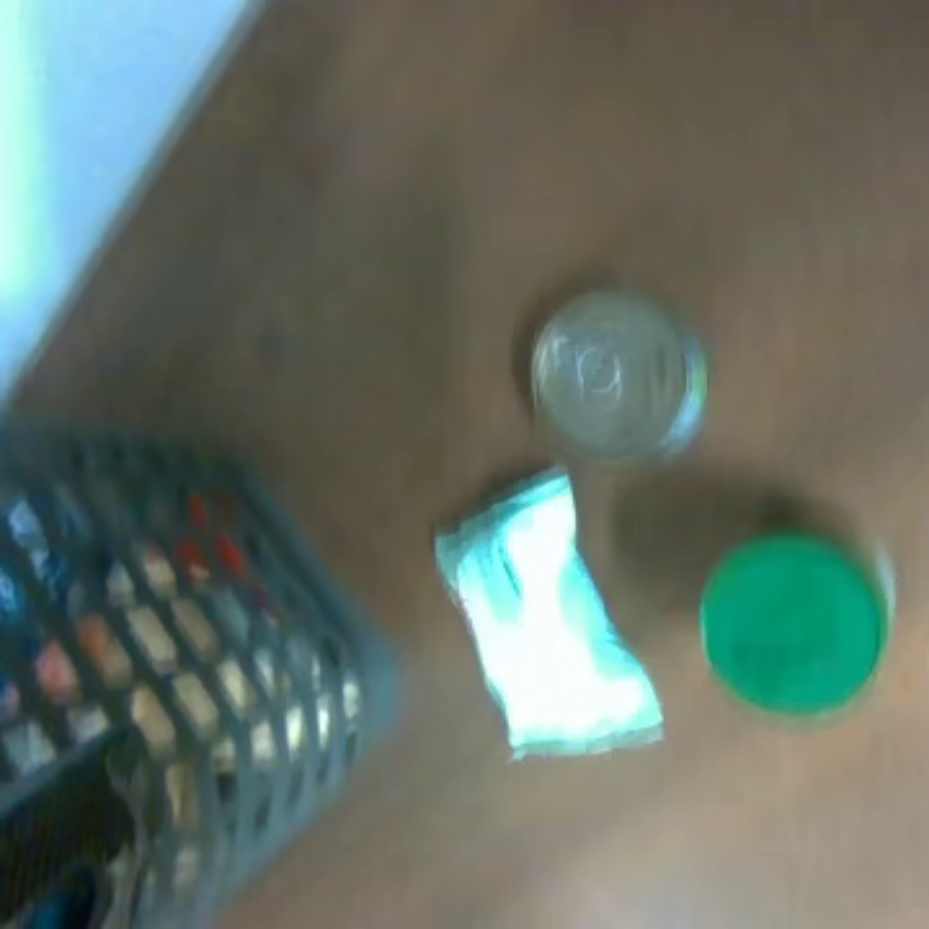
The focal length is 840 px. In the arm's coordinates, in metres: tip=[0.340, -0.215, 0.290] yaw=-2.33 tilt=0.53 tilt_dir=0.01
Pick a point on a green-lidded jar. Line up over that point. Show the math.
Green-lidded jar: at (798, 602)
Where the gripper would land: (848, 507)
Error right in the image ~ -0.008 m
Error up in the image ~ -0.027 m
Image right, in the arm's axes = (cos(yaw), sin(yaw)) = (cos(-2.33), sin(-2.33)) = (-0.688, -0.725)
Image up, in the arm's axes = (-sin(yaw), cos(yaw)) = (0.725, -0.688)
Move = error right * image right + error up * image up = -0.008 * (-0.688, -0.725) + (-0.027) * (0.725, -0.688) = (-0.014, 0.024) m
New position = tip + move = (0.340, -0.215) + (-0.014, 0.024) = (0.326, -0.191) m
Length of the move = sqrt((-0.014)**2 + 0.024**2) = 0.028 m
Already lined up (within 0.02 m)? 0.028 >= 0.02, so no
